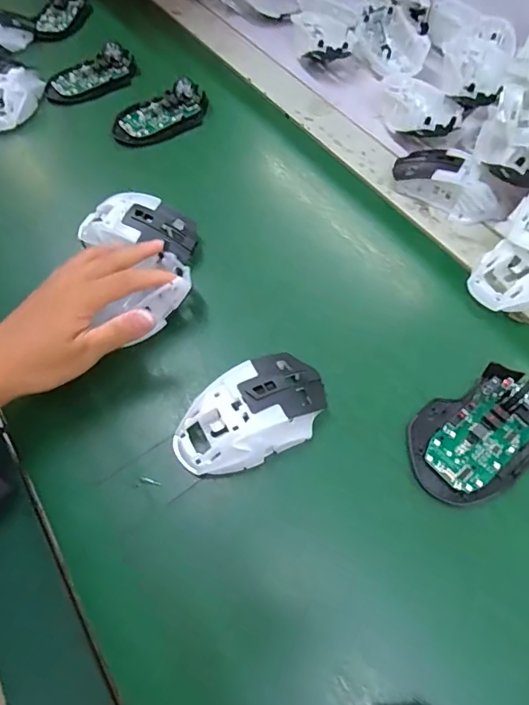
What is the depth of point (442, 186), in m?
0.420
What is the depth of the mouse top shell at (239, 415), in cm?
32.5
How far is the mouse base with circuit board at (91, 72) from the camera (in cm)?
53.5
